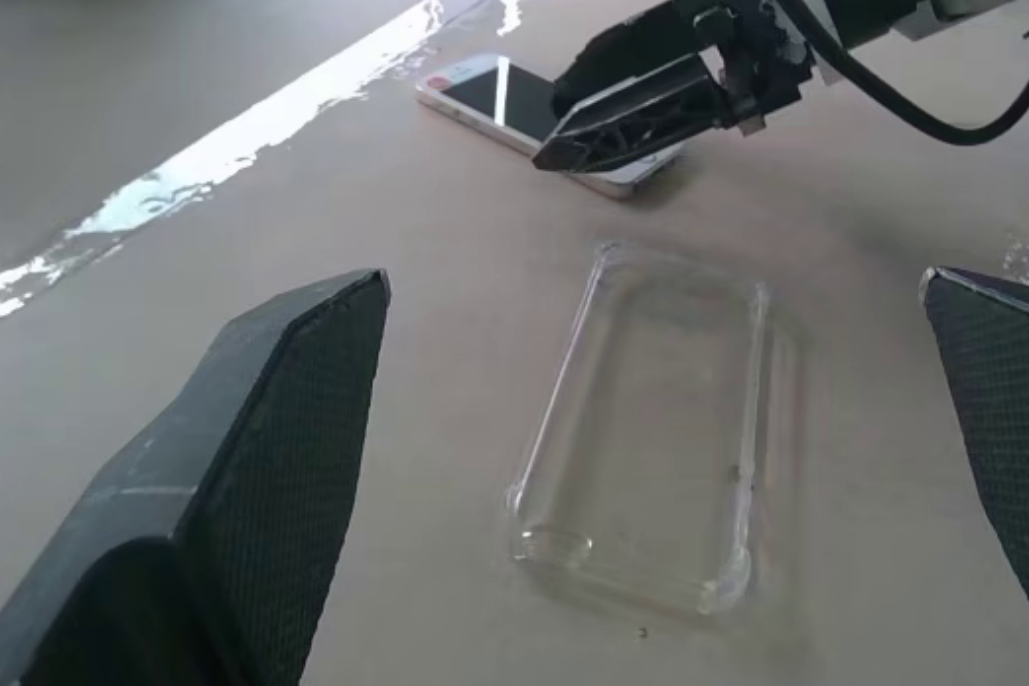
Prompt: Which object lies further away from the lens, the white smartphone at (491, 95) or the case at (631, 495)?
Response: the white smartphone

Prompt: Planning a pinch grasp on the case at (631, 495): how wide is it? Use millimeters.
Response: about 58 millimeters

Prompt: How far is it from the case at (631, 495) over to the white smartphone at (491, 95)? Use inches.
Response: about 8.0 inches

